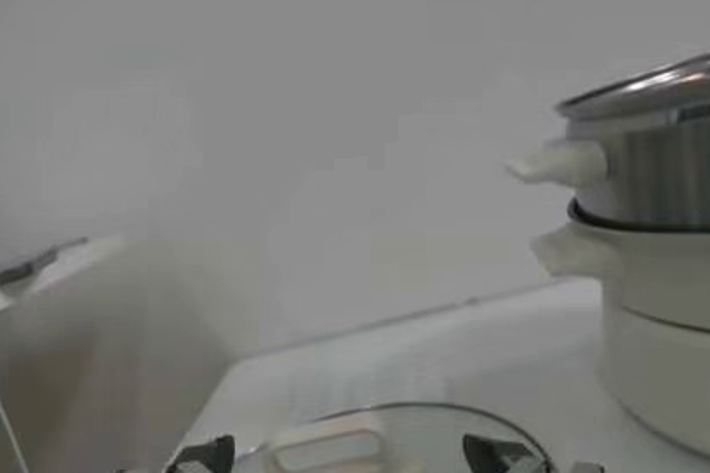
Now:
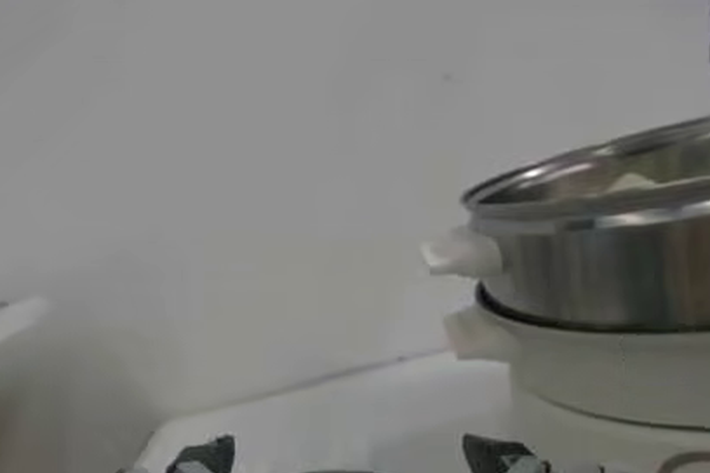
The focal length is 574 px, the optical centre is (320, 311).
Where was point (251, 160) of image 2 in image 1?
[324, 93]
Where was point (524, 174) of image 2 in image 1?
[629, 87]
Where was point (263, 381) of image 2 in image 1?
[334, 322]
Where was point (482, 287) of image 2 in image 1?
[577, 205]
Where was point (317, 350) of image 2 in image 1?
[389, 290]
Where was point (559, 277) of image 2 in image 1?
[673, 175]
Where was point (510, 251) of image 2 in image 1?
[615, 151]
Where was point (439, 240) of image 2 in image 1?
[530, 154]
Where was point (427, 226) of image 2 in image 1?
[507, 160]
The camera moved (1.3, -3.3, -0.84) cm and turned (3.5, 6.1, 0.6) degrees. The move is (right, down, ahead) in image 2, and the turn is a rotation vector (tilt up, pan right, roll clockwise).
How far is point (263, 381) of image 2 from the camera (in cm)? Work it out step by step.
In image 1: (334, 322)
Lens distortion: small
With the camera's turn undone = (334, 322) rotated by (-3.5, -6.1, -0.6) degrees = (273, 357)
Shift in y = 357 - 381 = -24 px
Pixels from centre = 357 - 311 = 46 px
Depth = (focal length × move down - pixels from centre × move ahead) / shift = (574 × (-3.3) - 46 × (-0.84)) / (-24) = (-1894.2 - (-38.64)) / (-24) = -1855.56 / (-24) = 77.3 cm
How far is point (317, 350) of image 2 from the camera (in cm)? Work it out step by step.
In image 1: (389, 290)
Lens distortion: small
With the camera's turn undone = (389, 290) rotated by (-3.5, -6.1, -0.6) degrees = (327, 325)
Shift in y = 325 - 350 = -25 px
Pixels from centre = 325 - 311 = 14 px
Depth = (focal length × move down - pixels from centre × move ahead) / shift = (574 × (-3.3) - 14 × (-0.84)) / (-25) = (-1894.2 - (-11.76)) / (-25) = -1882.44 / (-25) = 75.3 cm
